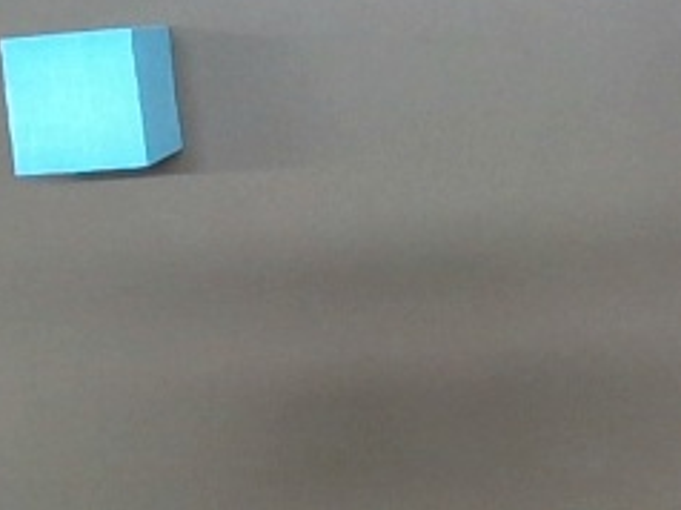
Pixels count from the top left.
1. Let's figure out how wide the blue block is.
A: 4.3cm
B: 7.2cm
B: 7.2cm
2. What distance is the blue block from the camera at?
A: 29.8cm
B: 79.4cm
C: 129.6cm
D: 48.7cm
D: 48.7cm
